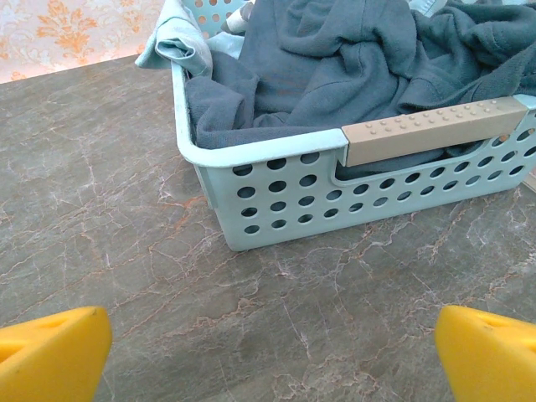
Operator: Pulling the tan handle grip to centre it in the picture: is the leading edge its right or left side?
Robot: left
Operator: Would the tan handle grip be right of centre in a horizontally flipped copy of this image?
Robot: no
